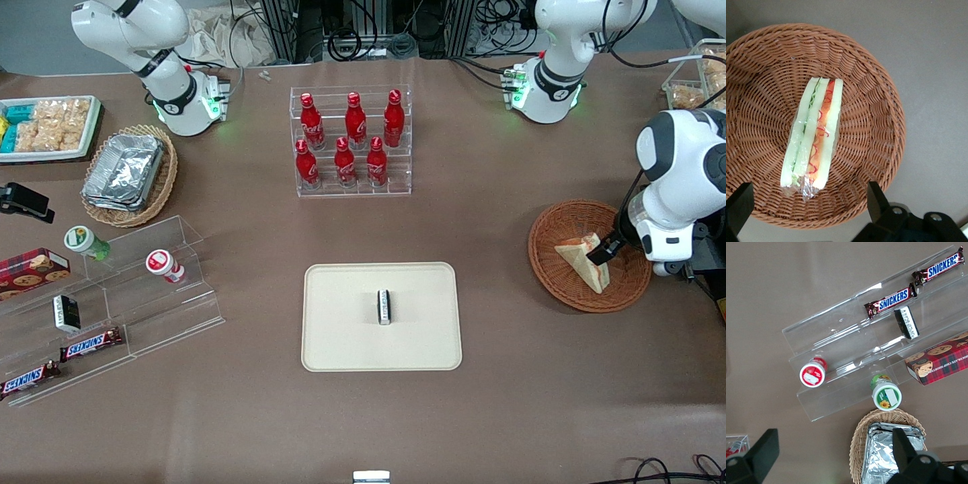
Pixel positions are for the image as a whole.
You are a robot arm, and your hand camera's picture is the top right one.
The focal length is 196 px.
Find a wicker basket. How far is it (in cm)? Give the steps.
Position in the image: (731, 100)
Opposite edges: (799, 23), (799, 228)
Apparent size = 228 − 23 = 205 px
Physical size ≈ 29.4 cm
Distance = focal length × physical size ÷ apparent size = 196 × 29.4 ÷ 205 = 28.1 cm
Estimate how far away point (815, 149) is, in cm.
20.6
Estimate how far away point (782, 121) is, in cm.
31.2
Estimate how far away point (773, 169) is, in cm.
32.9
